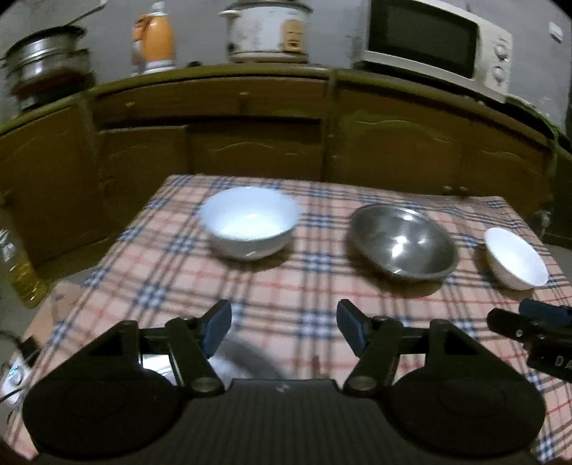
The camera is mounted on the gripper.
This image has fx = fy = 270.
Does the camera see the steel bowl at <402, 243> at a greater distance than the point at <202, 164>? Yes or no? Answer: No.
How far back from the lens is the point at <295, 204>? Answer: 36 centimeters.
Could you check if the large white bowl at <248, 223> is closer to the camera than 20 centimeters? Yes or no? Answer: No.
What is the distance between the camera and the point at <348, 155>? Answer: 66 centimeters.
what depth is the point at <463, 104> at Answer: 50 centimeters.
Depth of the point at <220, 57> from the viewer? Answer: 93 centimeters.
